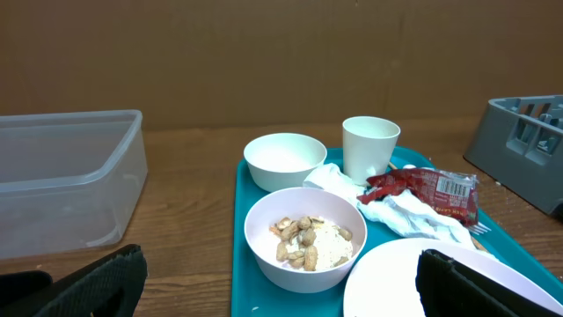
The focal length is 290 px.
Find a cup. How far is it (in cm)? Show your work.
Pixel: (366, 143)
Edges: (343, 150), (392, 150)
Apparent size = 392 - 343 = 49 px
Real size ≈ 6.5 cm
Distance from the camera = focal length × real size / apparent size = 290 × 6.5 / 49 = 38.5 cm
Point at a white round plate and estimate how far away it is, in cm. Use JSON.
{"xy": [380, 293], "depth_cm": 26.2}
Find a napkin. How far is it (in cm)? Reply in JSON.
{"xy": [409, 217], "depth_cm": 32.4}
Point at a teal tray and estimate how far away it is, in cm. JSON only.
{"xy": [260, 299], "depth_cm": 26.2}
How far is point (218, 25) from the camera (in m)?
0.517
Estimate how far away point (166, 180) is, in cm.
43.6
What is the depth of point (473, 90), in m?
0.660
